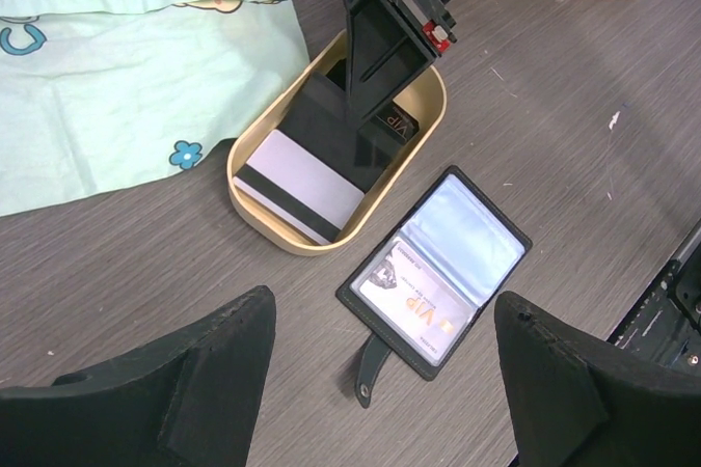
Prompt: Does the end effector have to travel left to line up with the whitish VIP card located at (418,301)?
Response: No

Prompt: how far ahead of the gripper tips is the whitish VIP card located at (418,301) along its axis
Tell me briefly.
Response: It's 11.2 centimeters.

